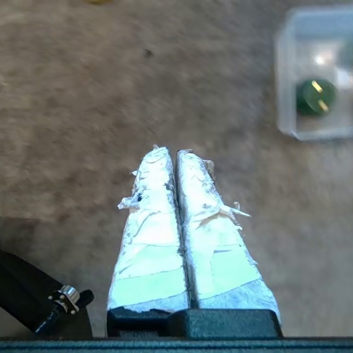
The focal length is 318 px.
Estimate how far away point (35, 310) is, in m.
0.339
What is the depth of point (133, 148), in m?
0.541
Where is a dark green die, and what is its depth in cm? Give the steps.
Position in the image: (315, 96)
Edge pixels: (296, 97), (335, 97)
Size in the image = 335 - 296 = 39 px
Actual size ≈ 5.8 cm
Depth = focal length · actual size / size in the image = 318 · 5.8 / 39 = 47.3 cm
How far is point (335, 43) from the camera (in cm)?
51.5
